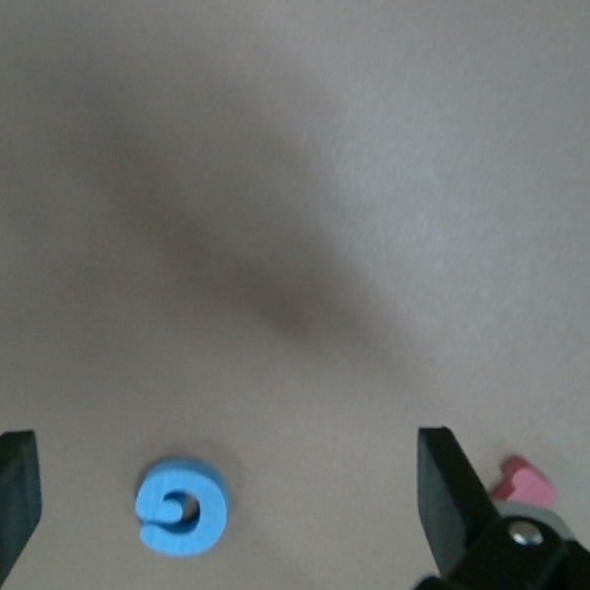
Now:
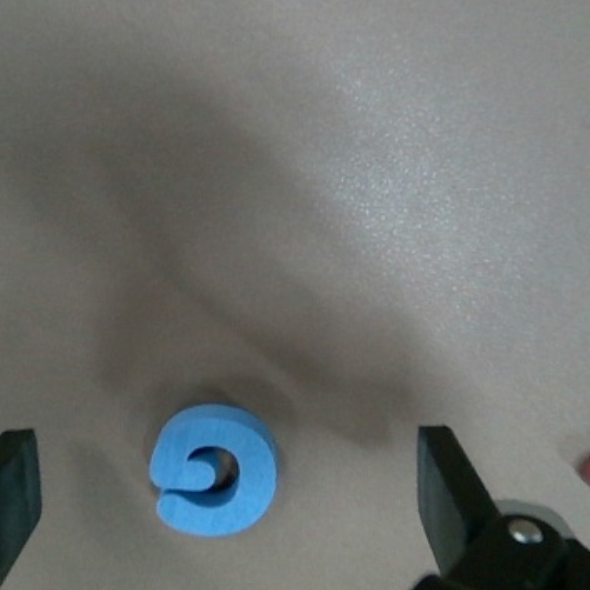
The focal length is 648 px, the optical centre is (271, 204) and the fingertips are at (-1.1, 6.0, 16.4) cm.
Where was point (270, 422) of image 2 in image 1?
[224, 474]
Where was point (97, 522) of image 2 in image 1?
[79, 550]
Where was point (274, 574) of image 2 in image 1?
[226, 584]
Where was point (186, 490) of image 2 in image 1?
[161, 522]
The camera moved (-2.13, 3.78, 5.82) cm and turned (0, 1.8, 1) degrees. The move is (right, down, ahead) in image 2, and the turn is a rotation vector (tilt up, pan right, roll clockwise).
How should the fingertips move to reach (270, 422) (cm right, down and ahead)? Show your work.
In image 1: (224, 474)
Lens distortion: small
Without the rotation = (224, 474) rotated by (0, -1.8, -1) degrees = (208, 476)
Parallax in x = 208 - 270 = -62 px
Pixels from centre = 208 - 271 = -63 px
Depth = (focal length * move right - pixels from centre * move ahead) / parallax = (648 * (-2.13) - (-63) * 5.82) / (-62) = (-1380.24 - (-366.66)) / (-62) = -1013.58 / (-62) = 16.3 cm
Right of the camera = (x - centre x) * depth / focal length = (270 - 271) * 16.3 / 648 = 0.0 cm
Down from the camera = (y - centre y) * depth / focal length = (422 - 204) * 16.3 / 648 = 5.5 cm
From the fingertips = (right, down, depth) - fingertips = (0.0, 5.5, 16.3) - (-1.1, 6.0, 16.4) = (1.1, -0.5, -0.1) cm
Between the fingers? yes
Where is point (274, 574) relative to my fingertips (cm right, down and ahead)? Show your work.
In image 1: (226, 584)
Lens distortion: small
Without the rotation = (226, 584) rotated by (0, -1.8, -1) degrees = (212, 586)
Parallax in x = 212 - 274 = -62 px
Pixels from centre = 212 - 271 = -59 px
Depth = (focal length * move right - pixels from centre * move ahead) / parallax = (648 * (-2.13) - (-59) * 5.82) / (-62) = (-1380.24 - (-343.38)) / (-62) = -1036.86 / (-62) = 16.7 cm
Right of the camera = (x - centre x) * depth / focal length = (274 - 271) * 16.7 / 648 = 0.1 cm
Down from the camera = (y - centre y) * depth / focal length = (574 - 204) * 16.7 / 648 = 9.5 cm
From the fingertips = (right, down, depth) - fingertips = (0.1, 9.5, 16.7) - (-1.1, 6.0, 16.4) = (1.2, 3.5, 0.3) cm
Between the fingers? no
